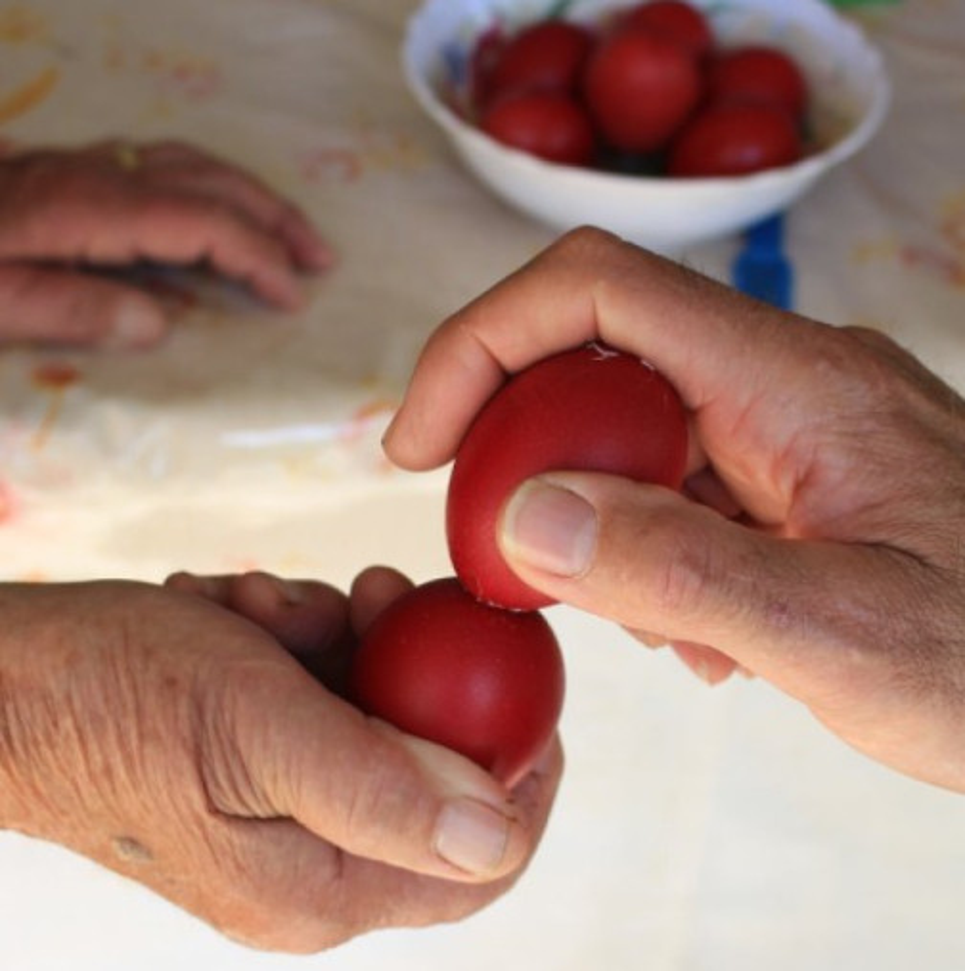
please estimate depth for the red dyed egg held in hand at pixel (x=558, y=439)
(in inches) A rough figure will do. 15 inches
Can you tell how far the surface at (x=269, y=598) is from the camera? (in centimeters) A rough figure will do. 44 centimeters
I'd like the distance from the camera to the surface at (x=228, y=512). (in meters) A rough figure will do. 0.50 meters
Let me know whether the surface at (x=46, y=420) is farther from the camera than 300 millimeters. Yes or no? yes
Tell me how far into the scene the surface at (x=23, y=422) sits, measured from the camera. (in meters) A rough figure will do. 0.48 meters
